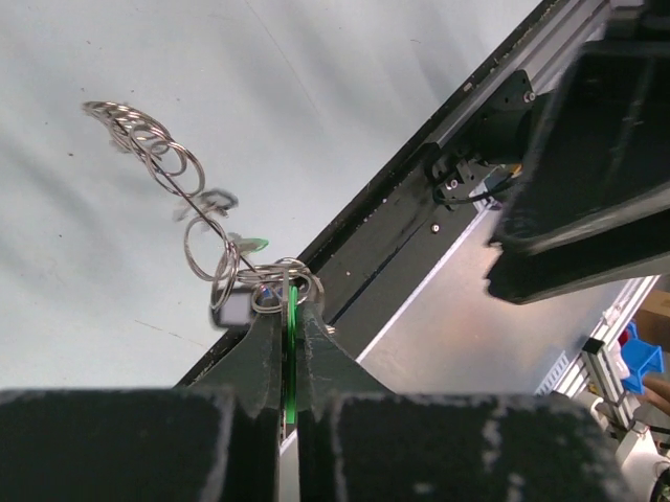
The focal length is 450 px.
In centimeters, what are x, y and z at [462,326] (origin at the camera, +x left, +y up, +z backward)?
(-16.9, -10.2, -62.4)

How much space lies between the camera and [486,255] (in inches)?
24.60

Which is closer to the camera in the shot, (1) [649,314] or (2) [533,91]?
(2) [533,91]

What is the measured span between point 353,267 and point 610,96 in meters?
0.35

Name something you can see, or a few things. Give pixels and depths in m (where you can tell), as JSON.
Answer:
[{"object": "metal plate", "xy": [436, 346], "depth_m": 0.600}, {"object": "dark key", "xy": [213, 201], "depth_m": 0.400}, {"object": "keyring", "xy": [153, 145]}]

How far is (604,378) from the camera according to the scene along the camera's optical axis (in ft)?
2.78

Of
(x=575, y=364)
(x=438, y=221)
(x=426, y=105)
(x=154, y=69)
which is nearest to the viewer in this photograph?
(x=154, y=69)

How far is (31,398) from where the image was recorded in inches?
1.27

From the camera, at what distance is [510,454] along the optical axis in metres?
0.03

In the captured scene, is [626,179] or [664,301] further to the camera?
[664,301]

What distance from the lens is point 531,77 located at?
0.61 metres

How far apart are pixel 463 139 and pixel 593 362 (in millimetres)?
525

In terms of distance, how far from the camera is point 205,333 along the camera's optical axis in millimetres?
418

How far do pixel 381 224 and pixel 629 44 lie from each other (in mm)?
358

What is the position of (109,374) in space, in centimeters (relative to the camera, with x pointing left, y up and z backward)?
(19.6, -10.8, -37.4)

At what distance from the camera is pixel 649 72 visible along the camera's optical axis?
0.503 ft

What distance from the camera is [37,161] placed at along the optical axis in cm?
31.6

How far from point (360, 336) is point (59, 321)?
309 millimetres
